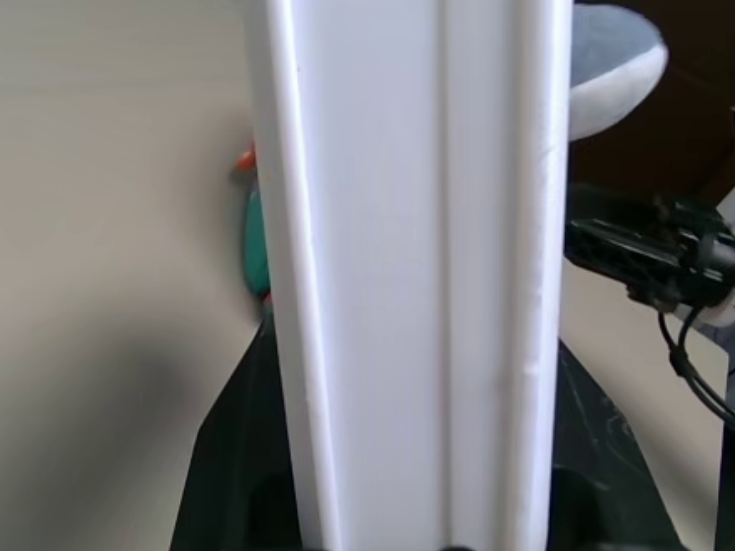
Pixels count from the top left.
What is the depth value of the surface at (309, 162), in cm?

The camera is 5.8 cm from the surface at (309, 162).

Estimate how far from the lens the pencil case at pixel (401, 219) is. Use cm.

Approximately 6.1 cm.

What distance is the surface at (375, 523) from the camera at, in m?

About 0.069 m from the camera.

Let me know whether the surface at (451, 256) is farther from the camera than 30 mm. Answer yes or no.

yes

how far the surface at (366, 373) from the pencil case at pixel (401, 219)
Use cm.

That's roughly 1.6 cm.

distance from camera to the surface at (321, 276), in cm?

Roughly 6.2 cm.

